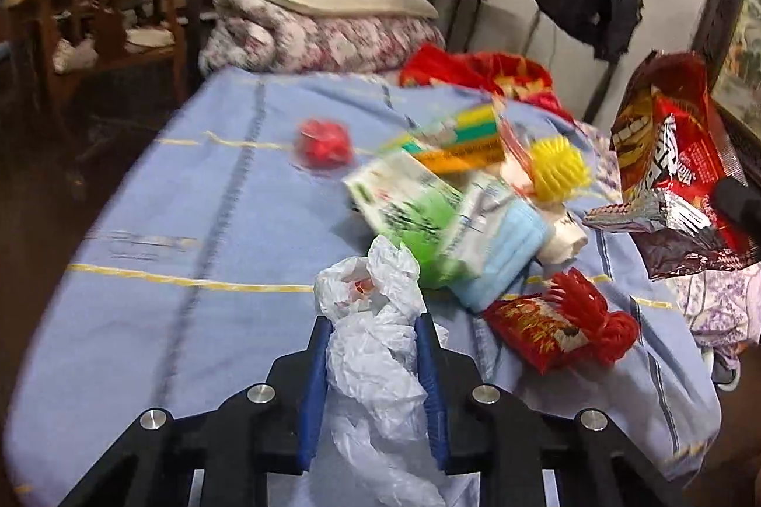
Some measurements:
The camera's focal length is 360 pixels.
**The red ball at x=324, y=142 stays where it is. Does the big red snack bag at x=666, y=154 need to be moved left or right to reach it? Return JSON.**
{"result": "left"}

**To reach the blue face mask, does the big red snack bag at x=666, y=154 need to go left or right, judging by the image? Return JSON.**
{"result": "left"}

**To get the small red wrapper over to the big red snack bag at x=666, y=154, would it have to go right or left in the image? Return JSON.**
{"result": "right"}

**I need to know whether the red ball at x=324, y=142 is narrow enough for fingers that open to 9 cm. Is it? Return JSON.**
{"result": true}

